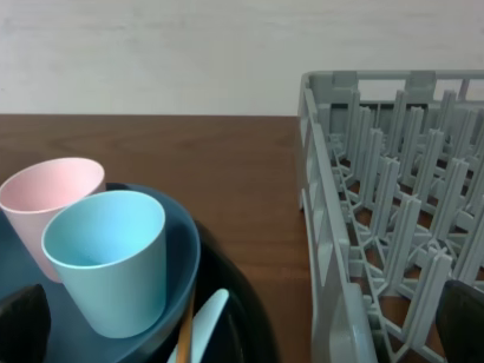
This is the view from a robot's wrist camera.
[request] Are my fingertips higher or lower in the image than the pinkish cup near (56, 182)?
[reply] The fingertips are lower in the image.
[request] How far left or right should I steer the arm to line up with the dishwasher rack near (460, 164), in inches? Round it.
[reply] I'd say 6 in right.
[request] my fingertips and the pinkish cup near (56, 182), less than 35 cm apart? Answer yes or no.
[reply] yes
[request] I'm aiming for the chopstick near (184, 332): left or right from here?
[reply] Going by the photo, left.
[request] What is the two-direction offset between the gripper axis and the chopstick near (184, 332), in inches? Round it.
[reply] Move 2 in left and 5 in down.
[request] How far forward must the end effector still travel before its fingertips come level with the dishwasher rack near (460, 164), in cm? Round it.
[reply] 20 cm from the fingertips.
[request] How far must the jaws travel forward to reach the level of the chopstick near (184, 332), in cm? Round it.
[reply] About 11 cm, forward only.
